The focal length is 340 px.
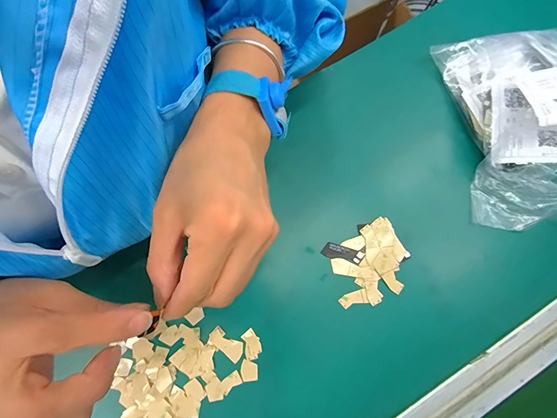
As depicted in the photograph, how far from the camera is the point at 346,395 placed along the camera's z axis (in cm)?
29.2

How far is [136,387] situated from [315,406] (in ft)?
0.49

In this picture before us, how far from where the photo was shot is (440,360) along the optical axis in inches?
12.01

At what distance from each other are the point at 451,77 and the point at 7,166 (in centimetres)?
38.5

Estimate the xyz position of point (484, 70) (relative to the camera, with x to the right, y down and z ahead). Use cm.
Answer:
(19.7, -13.3, 34.7)

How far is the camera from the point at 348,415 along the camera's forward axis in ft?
0.95

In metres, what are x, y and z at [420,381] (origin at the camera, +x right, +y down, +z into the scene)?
(0.118, 0.145, 0.300)

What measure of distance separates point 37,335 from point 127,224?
0.09m

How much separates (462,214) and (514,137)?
0.259 ft

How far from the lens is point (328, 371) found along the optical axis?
29.5cm

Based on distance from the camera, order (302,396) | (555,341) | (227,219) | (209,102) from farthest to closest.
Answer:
(555,341)
(302,396)
(209,102)
(227,219)

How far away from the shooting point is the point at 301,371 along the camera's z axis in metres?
0.29

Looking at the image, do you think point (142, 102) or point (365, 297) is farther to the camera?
point (365, 297)

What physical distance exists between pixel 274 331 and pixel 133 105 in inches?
8.58

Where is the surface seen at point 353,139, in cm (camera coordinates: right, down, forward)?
(7.6, -7.1, 35.8)

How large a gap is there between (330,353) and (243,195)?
19.0cm

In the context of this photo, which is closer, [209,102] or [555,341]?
[209,102]

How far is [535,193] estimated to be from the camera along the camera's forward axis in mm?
324

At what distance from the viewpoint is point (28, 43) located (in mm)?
122

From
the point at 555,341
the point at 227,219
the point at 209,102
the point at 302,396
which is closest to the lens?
the point at 227,219

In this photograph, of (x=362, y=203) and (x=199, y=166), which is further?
(x=362, y=203)

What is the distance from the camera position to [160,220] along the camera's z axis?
190 millimetres

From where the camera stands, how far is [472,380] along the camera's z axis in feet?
1.00
